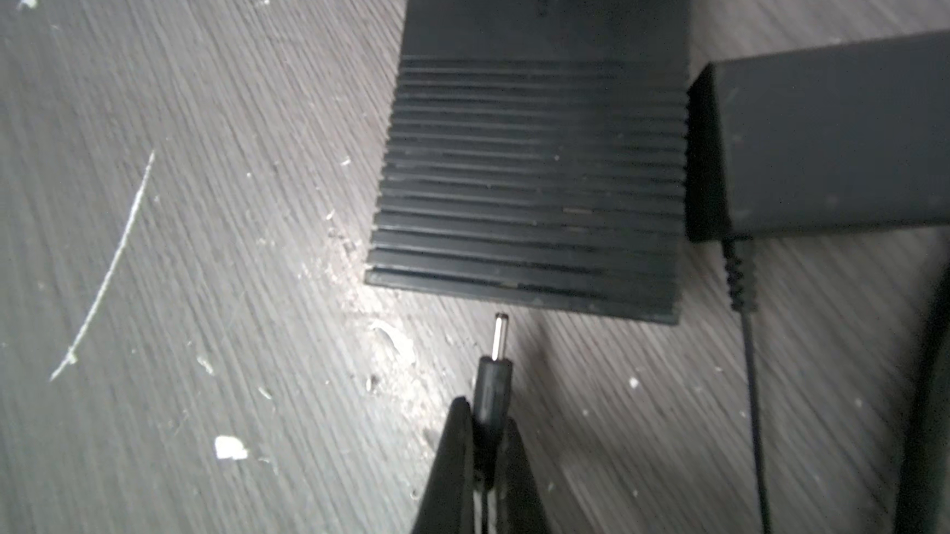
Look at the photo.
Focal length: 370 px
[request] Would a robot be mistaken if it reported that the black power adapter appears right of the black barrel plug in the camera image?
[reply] no
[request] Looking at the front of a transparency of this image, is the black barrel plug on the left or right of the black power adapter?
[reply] left
